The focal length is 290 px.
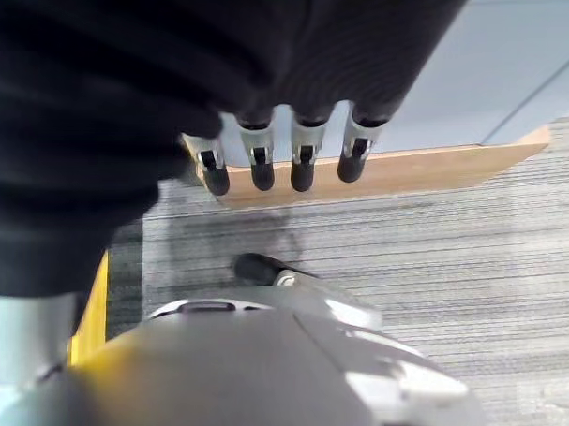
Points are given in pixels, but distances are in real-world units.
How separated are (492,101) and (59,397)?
1.250ft

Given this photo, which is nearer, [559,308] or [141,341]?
[141,341]

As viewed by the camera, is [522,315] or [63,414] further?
[522,315]

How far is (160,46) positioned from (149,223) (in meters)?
0.572

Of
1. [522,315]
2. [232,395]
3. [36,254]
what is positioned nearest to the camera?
[36,254]

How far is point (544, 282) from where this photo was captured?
55.0 centimetres

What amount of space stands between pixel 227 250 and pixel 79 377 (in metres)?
0.472

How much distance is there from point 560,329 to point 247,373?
0.667 m

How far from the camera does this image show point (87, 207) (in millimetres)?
62

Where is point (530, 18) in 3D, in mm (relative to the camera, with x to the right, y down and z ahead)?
(146, -116, 192)

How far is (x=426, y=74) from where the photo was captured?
0.253 meters

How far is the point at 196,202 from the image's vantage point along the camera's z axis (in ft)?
1.876

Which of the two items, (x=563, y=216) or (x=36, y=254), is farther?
(x=563, y=216)

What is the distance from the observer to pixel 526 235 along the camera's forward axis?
564 mm

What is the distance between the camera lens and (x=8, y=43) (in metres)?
0.041

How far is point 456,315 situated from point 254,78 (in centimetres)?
60.4

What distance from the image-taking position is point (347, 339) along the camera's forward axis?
0.528ft

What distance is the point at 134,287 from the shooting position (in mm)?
548

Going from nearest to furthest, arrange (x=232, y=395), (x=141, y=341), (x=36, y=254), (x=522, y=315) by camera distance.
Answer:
(x=36, y=254)
(x=232, y=395)
(x=141, y=341)
(x=522, y=315)

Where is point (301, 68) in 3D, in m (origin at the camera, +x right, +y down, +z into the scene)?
(0.004, -0.036, 0.078)

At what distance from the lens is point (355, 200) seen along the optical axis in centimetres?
57.6

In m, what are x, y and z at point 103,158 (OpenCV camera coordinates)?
(-0.036, -0.011, 0.058)

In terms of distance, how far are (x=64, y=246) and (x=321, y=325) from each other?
13.9cm
